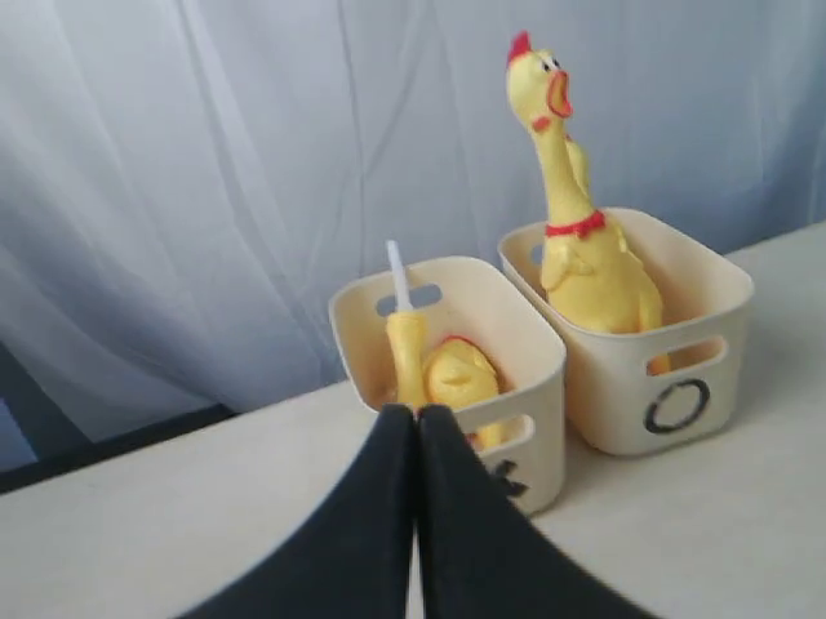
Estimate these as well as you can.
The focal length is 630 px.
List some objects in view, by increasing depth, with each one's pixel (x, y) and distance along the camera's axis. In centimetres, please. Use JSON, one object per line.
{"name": "yellow rubber chicken", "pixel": [590, 274], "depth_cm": 54.6}
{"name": "beige plastic bin", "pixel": [669, 386], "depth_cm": 55.7}
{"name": "yellow toy with white stick", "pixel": [456, 374], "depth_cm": 62.6}
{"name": "yellow rubber chicken", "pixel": [458, 375], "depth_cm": 62.6}
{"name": "beige plastic bin", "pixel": [467, 297], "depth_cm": 70.9}

